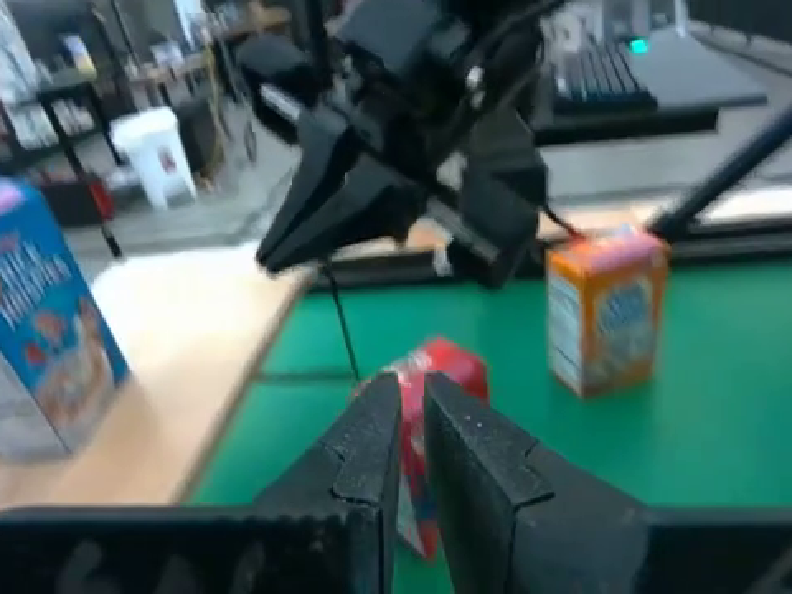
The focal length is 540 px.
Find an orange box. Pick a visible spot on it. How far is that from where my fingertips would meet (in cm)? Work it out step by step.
Where the fingertips would meet: at (412, 395), depth ~ 11.0 cm
Orange box: at (609, 269), depth ~ 38.5 cm
Ahead = object depth - fingertip depth = 38.5 - 11.0 = 27.5 cm
Right of the fingertips ~ 16.8 cm
Down from the fingertips ~ -4.3 cm
Total distance = sqrt(ahead**2 + right**2 + down**2) = sqrt(27.5**2 + 16.8**2 + (-4.3)**2) = 32.5 cm
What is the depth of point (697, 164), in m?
2.929
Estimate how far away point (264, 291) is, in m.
0.389
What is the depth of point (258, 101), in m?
0.312
